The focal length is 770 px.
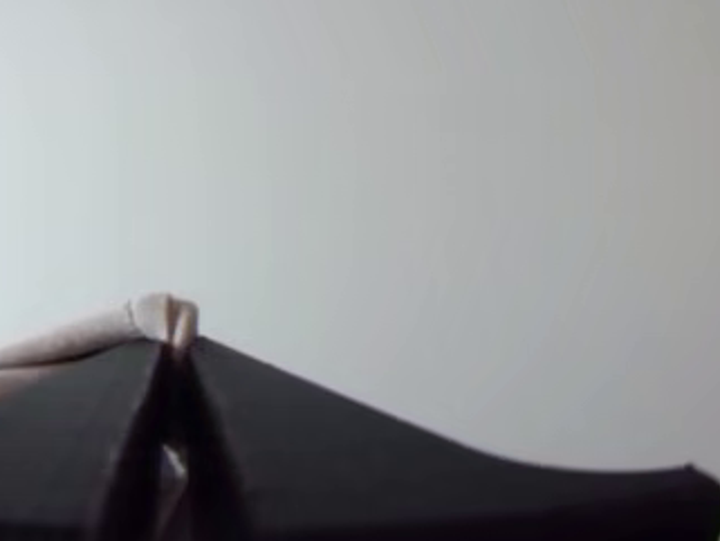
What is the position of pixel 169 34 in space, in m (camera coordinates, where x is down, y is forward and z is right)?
(-0.243, 0.752, -0.193)

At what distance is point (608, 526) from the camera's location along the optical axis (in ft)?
0.143

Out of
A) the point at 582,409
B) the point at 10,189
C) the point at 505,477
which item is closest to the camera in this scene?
the point at 505,477

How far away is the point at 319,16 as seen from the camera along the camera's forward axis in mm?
731

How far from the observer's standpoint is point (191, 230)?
72.8cm

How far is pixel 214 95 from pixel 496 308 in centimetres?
34.2

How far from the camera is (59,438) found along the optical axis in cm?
6.0

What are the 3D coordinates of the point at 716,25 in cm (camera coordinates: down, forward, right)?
(-21.8, 67.2, 36.0)

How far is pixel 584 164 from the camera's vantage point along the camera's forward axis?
2.237ft

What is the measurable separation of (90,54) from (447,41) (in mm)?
376

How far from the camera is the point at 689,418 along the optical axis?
2.137ft

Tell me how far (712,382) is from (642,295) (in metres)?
0.108

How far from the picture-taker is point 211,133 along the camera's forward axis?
0.734 m

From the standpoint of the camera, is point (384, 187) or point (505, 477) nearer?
point (505, 477)

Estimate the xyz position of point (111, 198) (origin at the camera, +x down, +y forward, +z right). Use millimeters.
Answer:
(-70, 744, -249)

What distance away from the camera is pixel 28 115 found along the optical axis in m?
0.769

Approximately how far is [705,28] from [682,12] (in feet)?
0.089

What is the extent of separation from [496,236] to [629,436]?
22.0 centimetres

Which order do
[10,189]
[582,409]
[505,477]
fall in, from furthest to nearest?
[10,189] → [582,409] → [505,477]

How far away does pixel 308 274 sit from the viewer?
0.708 meters

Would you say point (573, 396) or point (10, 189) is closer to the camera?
point (573, 396)

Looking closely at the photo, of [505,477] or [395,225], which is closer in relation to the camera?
[505,477]

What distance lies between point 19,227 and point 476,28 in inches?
20.13
